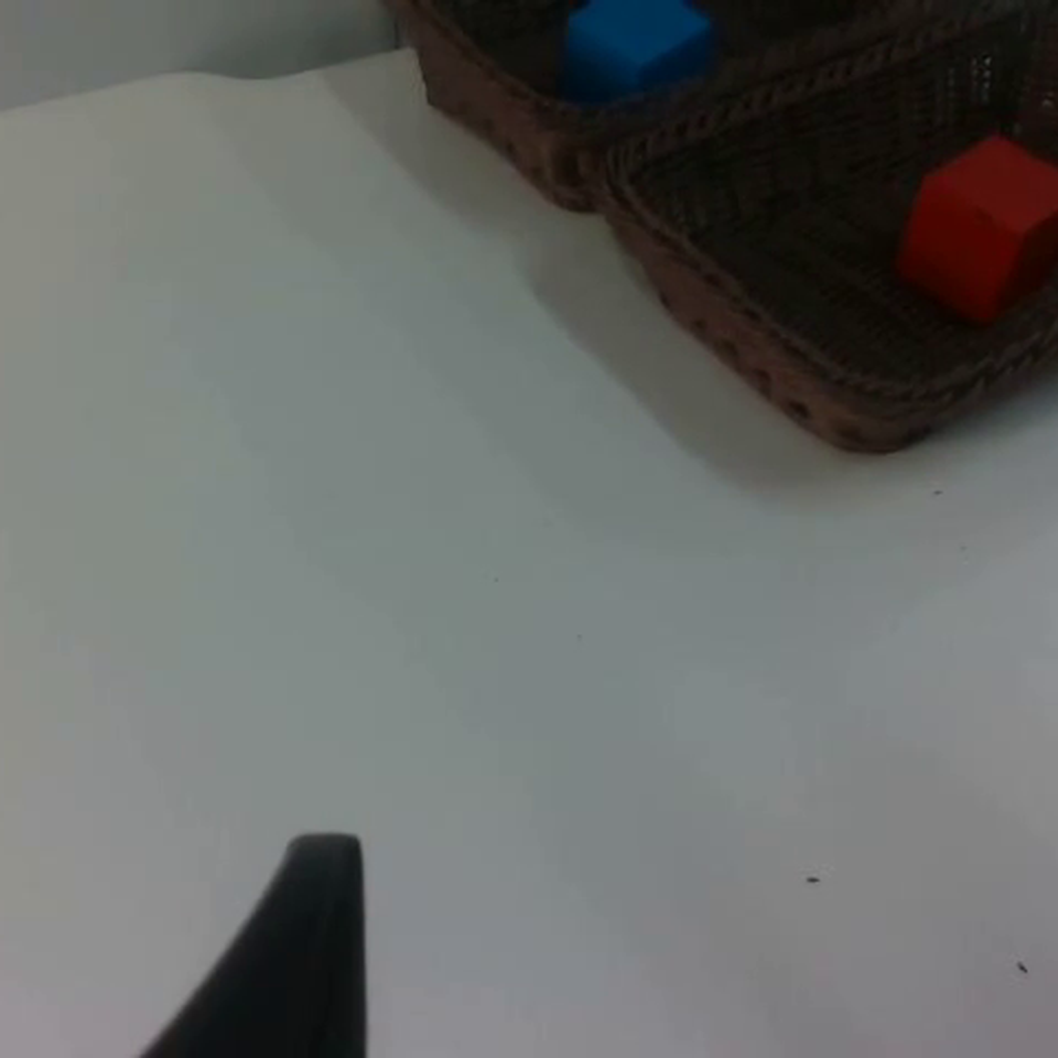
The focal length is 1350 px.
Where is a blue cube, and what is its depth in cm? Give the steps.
Pixel: (635, 40)
Edges: (563, 52), (710, 52)
Size in the image = 710 − 563 = 147 px
Actual size ≈ 6.9 cm
Depth = focal length × actual size / size in the image = 1350 × 6.9 / 147 = 63.4 cm
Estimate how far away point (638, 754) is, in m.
0.460
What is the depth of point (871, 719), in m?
0.466
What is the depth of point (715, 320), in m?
0.528
